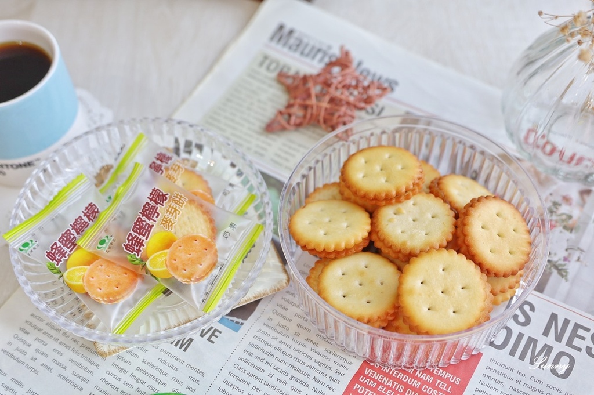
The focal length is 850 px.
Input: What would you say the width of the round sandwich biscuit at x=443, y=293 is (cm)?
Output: 4.6 centimetres
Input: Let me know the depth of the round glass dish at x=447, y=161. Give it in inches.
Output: 19.8 inches
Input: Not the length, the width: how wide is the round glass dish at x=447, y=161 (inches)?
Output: 5.9 inches
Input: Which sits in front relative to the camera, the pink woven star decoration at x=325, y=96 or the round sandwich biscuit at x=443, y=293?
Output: the round sandwich biscuit
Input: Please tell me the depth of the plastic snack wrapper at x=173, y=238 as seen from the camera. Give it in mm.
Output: 446 millimetres
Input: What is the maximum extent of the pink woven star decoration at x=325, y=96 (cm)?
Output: 8.0 centimetres
